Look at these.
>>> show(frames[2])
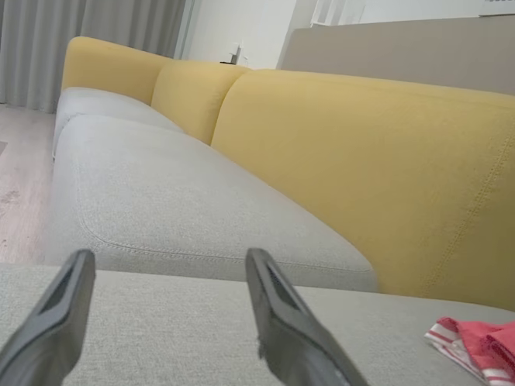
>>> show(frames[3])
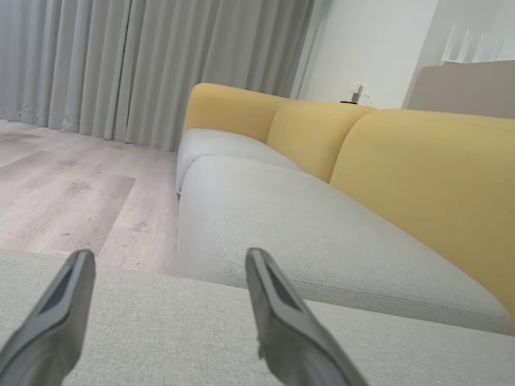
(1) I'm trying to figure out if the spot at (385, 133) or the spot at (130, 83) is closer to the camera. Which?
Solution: The spot at (385, 133).
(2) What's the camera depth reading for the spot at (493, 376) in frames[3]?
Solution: 0.395 metres.
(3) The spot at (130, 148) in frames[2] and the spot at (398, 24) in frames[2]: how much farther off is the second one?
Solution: 0.412 metres.
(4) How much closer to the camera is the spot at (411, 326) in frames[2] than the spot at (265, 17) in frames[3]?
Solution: 3.179 metres.
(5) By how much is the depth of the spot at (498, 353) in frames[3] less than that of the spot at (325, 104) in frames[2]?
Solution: 0.602 metres.
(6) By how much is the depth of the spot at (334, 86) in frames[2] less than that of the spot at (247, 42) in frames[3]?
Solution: 2.532 metres.
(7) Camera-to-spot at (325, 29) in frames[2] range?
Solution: 1.656 metres.
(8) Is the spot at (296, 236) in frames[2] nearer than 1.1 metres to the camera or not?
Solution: Yes.
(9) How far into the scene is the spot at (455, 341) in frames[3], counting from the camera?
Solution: 0.465 metres.
